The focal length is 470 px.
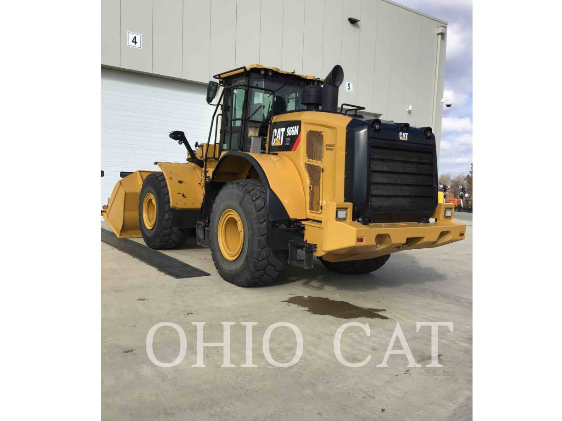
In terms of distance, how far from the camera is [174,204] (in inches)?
297

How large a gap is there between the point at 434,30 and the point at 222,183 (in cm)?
1730

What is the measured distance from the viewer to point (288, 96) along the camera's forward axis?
21.4 ft

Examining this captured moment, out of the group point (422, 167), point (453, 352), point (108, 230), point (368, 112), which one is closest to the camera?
point (453, 352)

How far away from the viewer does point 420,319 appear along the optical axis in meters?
4.71

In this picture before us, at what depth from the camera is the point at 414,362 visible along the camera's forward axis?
3.61 m

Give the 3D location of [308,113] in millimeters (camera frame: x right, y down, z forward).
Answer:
(327, -1131, 5521)

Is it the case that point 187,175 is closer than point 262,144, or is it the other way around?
point 262,144

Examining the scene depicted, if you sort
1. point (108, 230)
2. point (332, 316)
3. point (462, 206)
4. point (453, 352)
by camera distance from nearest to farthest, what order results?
point (453, 352) < point (332, 316) < point (108, 230) < point (462, 206)

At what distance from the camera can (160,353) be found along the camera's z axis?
11.6ft

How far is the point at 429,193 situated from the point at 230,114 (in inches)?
118

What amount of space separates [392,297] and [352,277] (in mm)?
1144

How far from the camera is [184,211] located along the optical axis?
7751 mm

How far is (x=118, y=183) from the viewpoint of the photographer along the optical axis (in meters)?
9.18

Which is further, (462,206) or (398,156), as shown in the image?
(462,206)

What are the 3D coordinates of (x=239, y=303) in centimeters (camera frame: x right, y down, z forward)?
(-44, 98, 494)

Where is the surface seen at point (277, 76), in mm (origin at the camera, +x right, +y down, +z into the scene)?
(-44, -1839, 6500)

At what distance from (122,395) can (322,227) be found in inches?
106

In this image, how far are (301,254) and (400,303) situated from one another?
128cm

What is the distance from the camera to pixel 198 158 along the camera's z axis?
8.02 m

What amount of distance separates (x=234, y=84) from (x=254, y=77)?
1.55ft

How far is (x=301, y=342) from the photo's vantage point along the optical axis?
12.7 feet

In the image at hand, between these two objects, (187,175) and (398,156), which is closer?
(398,156)
